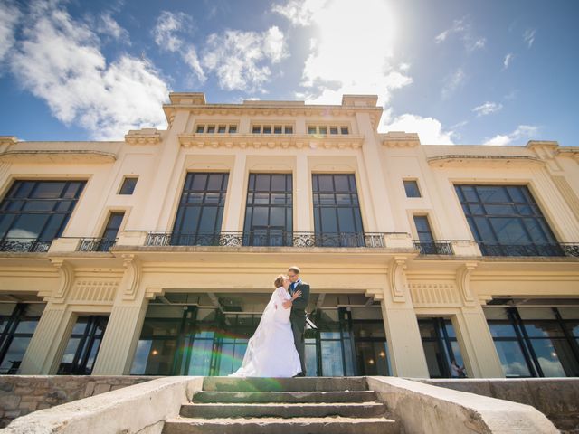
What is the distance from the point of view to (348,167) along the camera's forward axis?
12688 millimetres

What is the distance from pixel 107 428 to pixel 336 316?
9.42 m

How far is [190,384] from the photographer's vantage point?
395 cm

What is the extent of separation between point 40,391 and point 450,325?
37.3 feet

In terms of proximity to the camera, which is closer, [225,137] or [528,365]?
[528,365]

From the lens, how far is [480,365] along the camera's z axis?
330 inches

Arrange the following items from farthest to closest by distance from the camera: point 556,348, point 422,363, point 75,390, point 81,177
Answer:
point 81,177 → point 556,348 → point 422,363 → point 75,390

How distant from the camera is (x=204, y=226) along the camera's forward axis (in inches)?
433

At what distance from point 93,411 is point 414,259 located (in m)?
9.44

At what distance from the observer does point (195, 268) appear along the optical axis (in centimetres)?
930

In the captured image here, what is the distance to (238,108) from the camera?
1445 cm

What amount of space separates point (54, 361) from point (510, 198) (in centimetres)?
1884

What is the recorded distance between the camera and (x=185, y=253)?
8.90 m

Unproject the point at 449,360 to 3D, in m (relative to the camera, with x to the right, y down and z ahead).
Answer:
(5.53, 4.96, 9.27)

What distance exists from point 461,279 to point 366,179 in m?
5.39

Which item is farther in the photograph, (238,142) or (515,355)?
(238,142)

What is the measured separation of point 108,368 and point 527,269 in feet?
47.0

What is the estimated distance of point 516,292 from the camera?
953 centimetres

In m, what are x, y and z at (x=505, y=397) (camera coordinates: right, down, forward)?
(2.82, 2.36, 3.50)

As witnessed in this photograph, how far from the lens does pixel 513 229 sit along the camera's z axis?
11.4 m

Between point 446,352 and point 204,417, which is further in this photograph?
point 446,352

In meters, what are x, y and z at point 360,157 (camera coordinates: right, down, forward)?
(3.42, -2.86, 12.91)

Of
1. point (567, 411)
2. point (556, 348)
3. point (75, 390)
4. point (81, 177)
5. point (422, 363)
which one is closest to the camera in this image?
point (567, 411)
